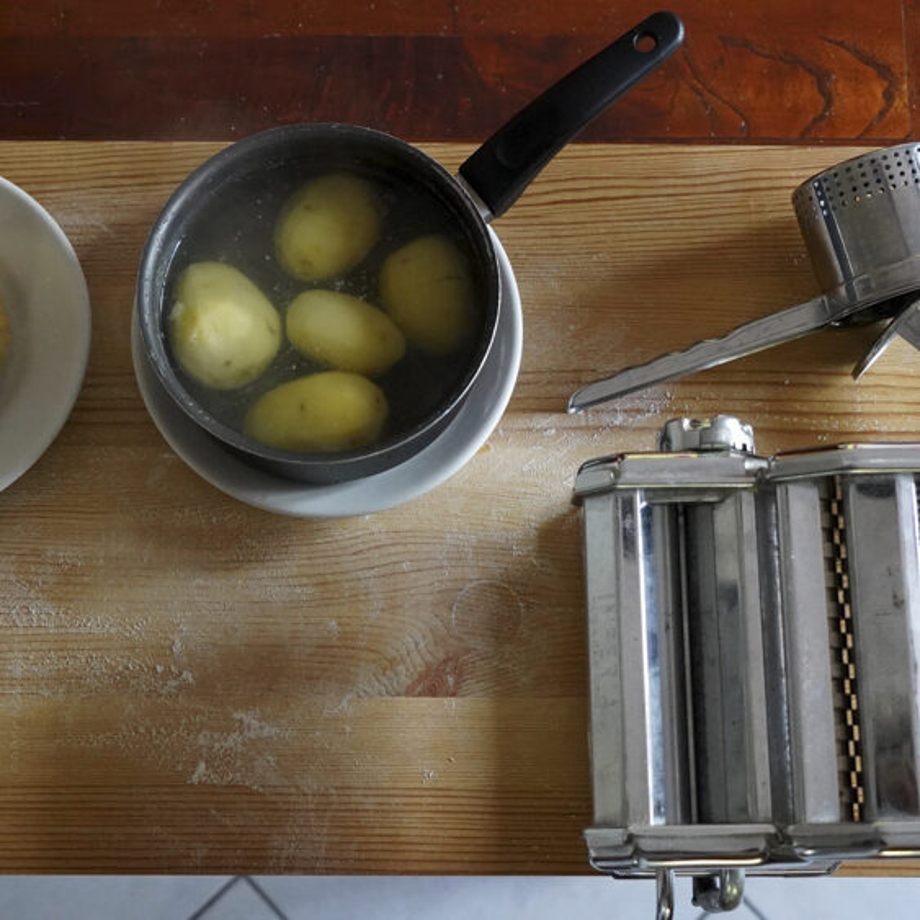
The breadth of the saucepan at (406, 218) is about 170 millimetres.
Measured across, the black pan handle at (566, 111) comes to 25 millimetres.
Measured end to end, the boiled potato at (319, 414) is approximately 70 millimetres.
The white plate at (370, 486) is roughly 167 millimetres across.
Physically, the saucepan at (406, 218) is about 311 millimetres in length.
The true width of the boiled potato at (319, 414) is 38 millimetres.
